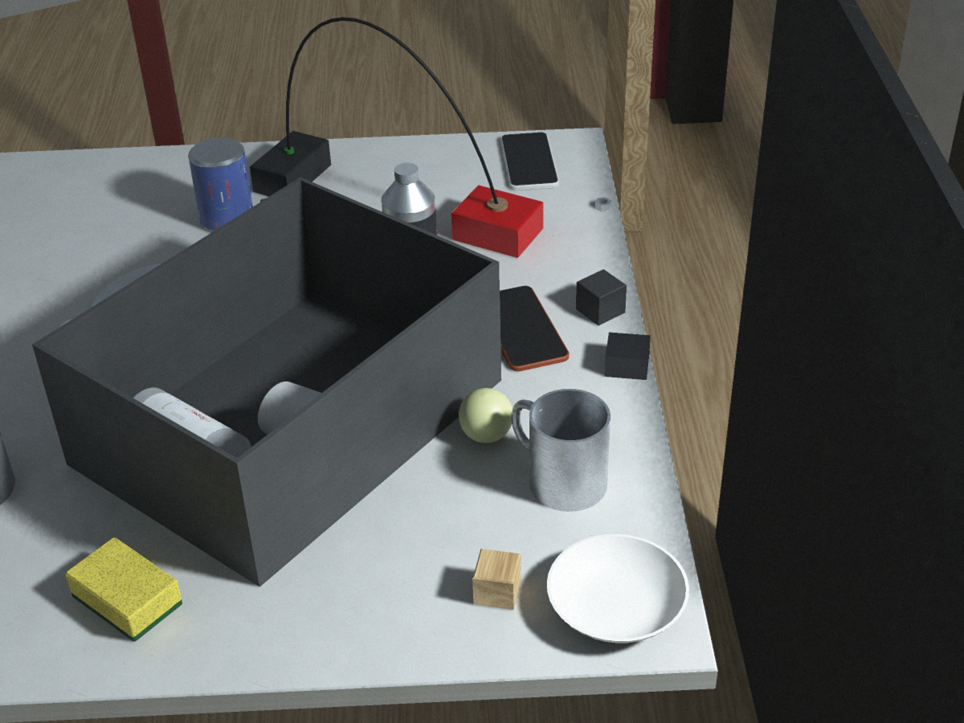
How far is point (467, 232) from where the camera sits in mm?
1862

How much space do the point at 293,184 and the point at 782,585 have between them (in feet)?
3.220

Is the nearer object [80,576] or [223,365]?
[80,576]

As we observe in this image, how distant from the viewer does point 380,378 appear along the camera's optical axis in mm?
1447

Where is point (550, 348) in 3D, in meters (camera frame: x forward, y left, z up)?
(1.687, -0.082, 0.016)

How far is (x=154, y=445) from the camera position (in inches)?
54.99

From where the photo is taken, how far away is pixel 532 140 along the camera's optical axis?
2065mm

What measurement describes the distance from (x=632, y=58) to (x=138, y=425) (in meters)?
2.061

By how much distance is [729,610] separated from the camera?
2.547 meters

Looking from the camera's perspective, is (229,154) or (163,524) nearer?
(163,524)

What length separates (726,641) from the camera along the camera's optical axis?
98.15 inches

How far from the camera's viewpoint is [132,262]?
6.109ft

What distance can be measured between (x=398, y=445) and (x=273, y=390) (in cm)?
14.8

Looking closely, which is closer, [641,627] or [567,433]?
[641,627]

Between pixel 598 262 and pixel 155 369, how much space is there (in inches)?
23.10

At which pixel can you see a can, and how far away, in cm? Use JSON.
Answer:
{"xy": [219, 181], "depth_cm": 185.4}

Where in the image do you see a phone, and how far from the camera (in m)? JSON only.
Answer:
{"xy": [528, 161], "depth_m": 2.018}

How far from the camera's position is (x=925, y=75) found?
3168 millimetres

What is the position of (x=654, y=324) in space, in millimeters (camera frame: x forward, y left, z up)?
(3205, -391, 85)
